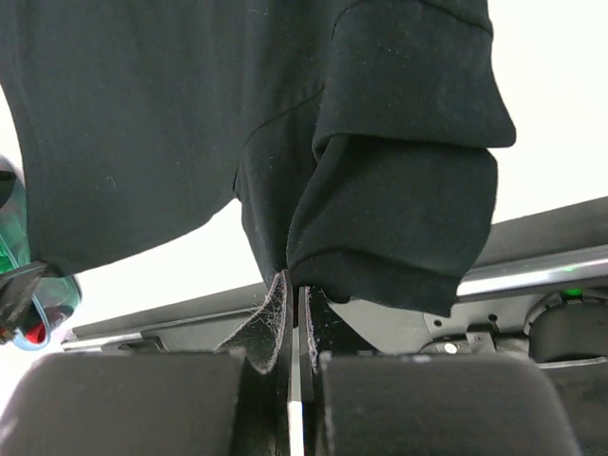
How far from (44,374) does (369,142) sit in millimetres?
141

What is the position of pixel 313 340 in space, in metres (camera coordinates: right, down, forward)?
(0.003, 0.025, 0.082)

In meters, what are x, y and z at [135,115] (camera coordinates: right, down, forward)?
(-0.172, -0.117, 0.380)

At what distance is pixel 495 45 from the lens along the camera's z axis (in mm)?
209

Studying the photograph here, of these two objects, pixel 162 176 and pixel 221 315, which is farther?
pixel 221 315

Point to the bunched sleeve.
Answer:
(399, 218)

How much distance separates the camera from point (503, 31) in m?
0.205

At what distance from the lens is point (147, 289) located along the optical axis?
52.2cm

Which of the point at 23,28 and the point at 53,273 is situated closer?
the point at 23,28

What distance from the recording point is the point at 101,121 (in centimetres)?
40.9

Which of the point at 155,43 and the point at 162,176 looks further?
the point at 162,176

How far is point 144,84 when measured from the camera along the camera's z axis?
359 mm

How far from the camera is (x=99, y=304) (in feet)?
2.065

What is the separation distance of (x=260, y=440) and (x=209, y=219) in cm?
35.1

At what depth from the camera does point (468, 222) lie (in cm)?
15.7

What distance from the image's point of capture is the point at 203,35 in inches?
11.95

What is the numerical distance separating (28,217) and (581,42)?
62.8cm

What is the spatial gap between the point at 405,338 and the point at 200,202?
0.778ft
